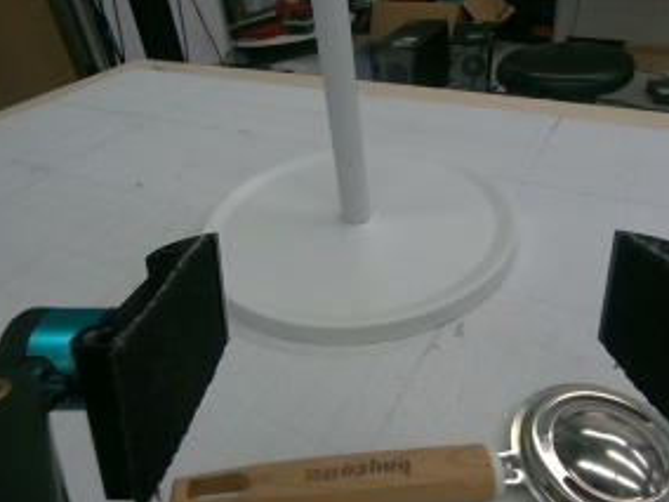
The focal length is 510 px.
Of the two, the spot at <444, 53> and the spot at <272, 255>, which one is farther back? the spot at <444, 53>
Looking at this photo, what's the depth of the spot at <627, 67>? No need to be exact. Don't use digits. forty-four inches
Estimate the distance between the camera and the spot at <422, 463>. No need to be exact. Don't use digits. seven inches
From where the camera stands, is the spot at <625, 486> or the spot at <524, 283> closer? the spot at <625, 486>
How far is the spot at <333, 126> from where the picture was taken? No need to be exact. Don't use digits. twelve inches
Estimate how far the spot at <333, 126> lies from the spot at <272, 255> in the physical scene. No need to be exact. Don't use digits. three inches
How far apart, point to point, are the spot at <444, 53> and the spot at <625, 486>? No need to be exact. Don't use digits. seventy-five inches
